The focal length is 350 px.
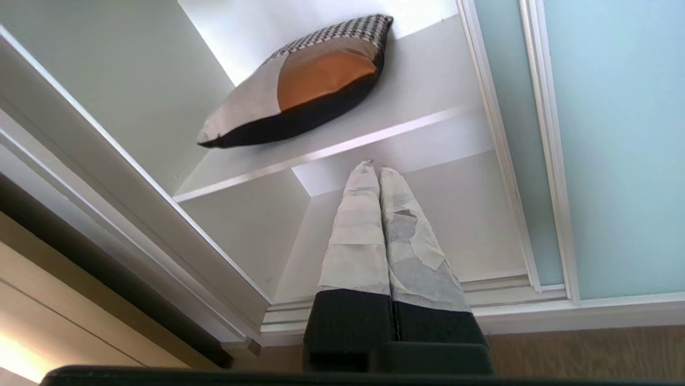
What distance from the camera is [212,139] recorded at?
0.73 metres

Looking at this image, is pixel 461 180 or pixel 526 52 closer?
pixel 526 52

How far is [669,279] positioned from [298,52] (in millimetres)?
829

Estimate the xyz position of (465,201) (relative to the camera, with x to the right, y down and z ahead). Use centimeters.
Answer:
(33.4, 1.9, 97.2)

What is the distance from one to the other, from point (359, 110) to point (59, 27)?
2.023 ft

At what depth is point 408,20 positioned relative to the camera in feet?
2.85

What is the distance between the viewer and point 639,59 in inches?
14.74

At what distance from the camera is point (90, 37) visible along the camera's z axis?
72.1 centimetres

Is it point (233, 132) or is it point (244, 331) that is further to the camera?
point (244, 331)

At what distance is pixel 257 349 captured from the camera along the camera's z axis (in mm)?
1063

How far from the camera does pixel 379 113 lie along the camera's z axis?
2.079ft

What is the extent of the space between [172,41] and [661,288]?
1.22 meters

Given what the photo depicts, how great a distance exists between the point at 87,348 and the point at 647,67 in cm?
131.8

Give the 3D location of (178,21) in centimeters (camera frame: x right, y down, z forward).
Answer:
(-46.3, -47.4, 93.9)

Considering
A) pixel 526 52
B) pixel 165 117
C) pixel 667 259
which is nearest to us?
pixel 526 52

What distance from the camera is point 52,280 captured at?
0.71m

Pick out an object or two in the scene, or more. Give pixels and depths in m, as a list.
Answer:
- wood floor [588,348]: 0.730 m

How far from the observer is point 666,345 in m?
0.68
